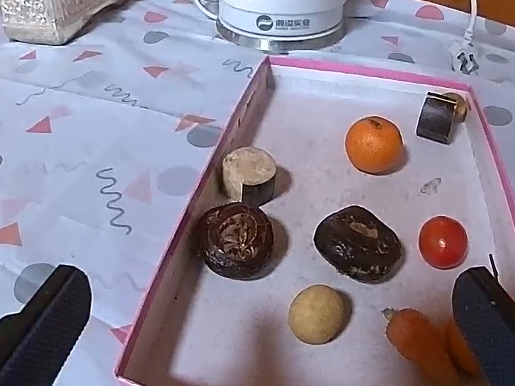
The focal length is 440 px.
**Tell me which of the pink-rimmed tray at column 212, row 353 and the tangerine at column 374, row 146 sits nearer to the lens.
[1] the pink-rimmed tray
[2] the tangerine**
1

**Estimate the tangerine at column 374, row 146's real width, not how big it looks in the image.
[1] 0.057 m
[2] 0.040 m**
2

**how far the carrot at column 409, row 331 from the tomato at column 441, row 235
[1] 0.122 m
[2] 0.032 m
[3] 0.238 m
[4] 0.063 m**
4

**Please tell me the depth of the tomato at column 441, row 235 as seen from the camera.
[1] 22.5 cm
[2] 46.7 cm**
1

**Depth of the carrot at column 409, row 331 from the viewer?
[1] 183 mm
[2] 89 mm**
1

